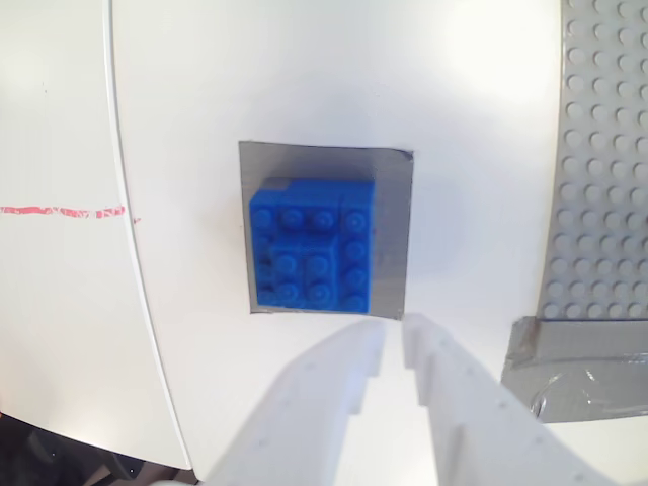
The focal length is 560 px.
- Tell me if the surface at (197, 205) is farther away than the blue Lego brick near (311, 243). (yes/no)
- Yes.
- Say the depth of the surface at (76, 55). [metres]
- 0.151 metres.
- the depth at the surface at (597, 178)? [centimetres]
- 15.1 centimetres.
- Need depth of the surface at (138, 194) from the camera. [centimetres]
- 16.8 centimetres.
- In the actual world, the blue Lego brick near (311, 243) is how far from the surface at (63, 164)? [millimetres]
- 97 millimetres.
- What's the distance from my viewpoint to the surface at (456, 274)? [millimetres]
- 169 millimetres.
